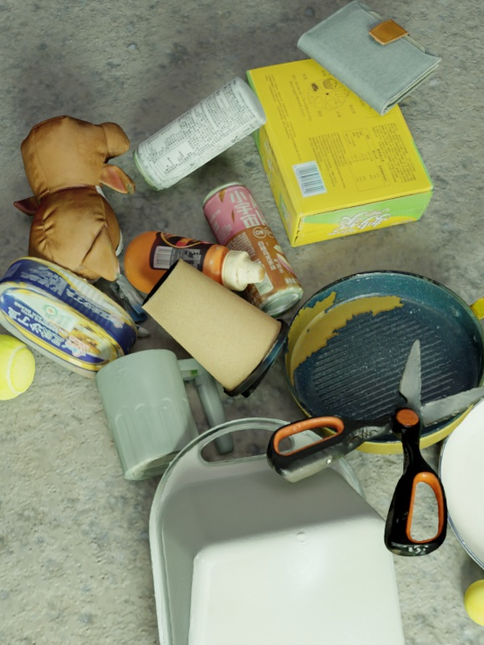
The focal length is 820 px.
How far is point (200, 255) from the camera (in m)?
0.815
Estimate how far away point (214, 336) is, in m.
0.758
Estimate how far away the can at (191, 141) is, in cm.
90.6
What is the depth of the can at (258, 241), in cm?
88.3
